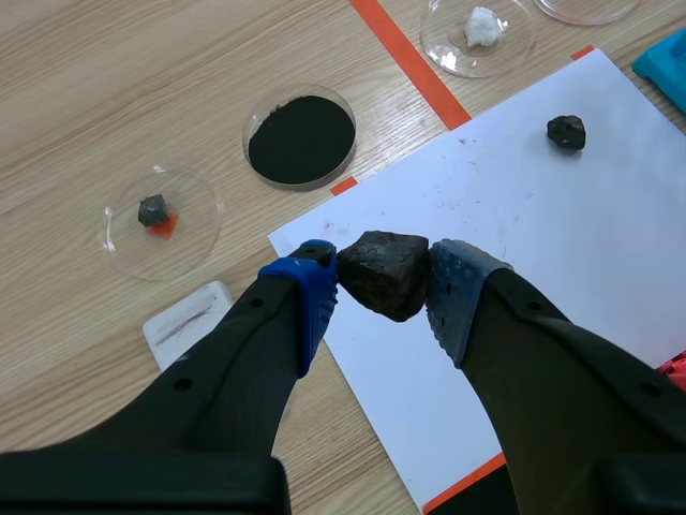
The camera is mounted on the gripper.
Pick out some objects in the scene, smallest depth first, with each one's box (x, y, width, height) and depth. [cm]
blue plastic object: [258, 240, 80, 138], 12.5 cm
red object: [422, 453, 84, 62], 25.2 cm
white paper sheet: [270, 50, 416, 457], 28.9 cm
red object: [330, 176, 28, 20], 31.6 cm
clear petri dish: [242, 84, 114, 107], 31.9 cm
red object: [147, 212, 32, 28], 31.9 cm
clear petri dish: [104, 166, 118, 115], 32.2 cm
black powder: [249, 95, 106, 90], 32.7 cm
white mineral chunk: [465, 6, 38, 41], 33.1 cm
red object: [349, 0, 122, 130], 34.5 cm
clear petri dish: [420, 0, 115, 77], 34.7 cm

